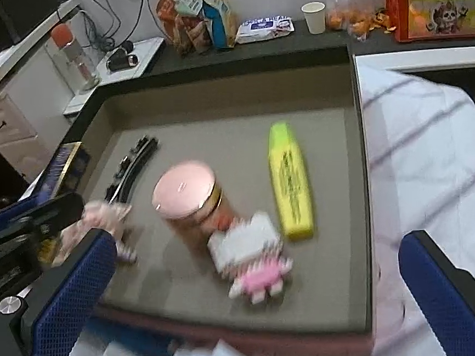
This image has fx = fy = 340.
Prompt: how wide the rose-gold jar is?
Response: About 5.4 cm.

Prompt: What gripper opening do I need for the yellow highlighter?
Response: About 2.7 cm.

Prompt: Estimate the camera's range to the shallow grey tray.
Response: About 34.5 cm.

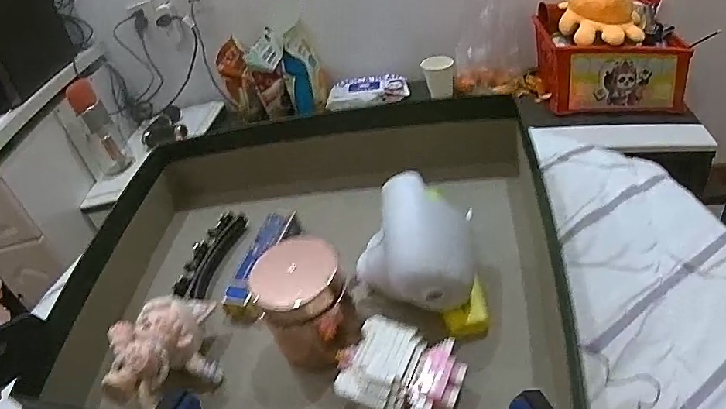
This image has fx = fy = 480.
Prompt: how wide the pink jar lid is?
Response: About 4.4 cm.

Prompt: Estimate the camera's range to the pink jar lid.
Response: About 22.3 cm.

